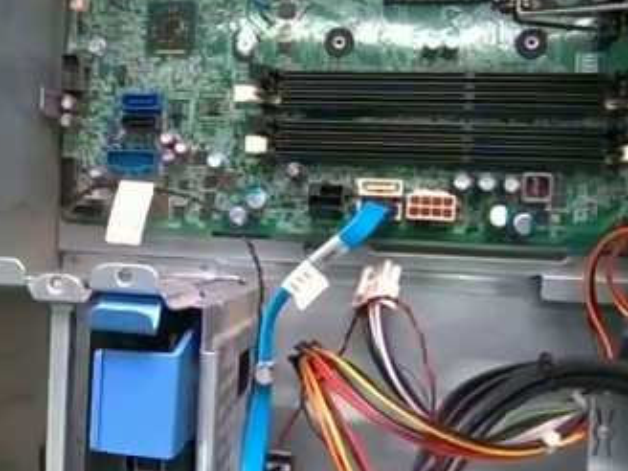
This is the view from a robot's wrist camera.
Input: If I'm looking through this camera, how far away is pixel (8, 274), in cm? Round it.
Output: The estimated depth of pixel (8, 274) from the camera is 18 centimetres.
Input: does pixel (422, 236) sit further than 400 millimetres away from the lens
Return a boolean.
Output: False
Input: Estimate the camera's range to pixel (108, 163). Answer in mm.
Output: Pixel (108, 163) has a depth from the camera of 320 millimetres.
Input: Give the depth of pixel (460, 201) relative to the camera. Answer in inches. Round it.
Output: Pixel (460, 201) sits 12 inches from the camera.
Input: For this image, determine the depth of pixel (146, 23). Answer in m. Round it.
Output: Pixel (146, 23) sits 0.32 metres from the camera.
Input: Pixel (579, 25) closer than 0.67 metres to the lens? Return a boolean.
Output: True
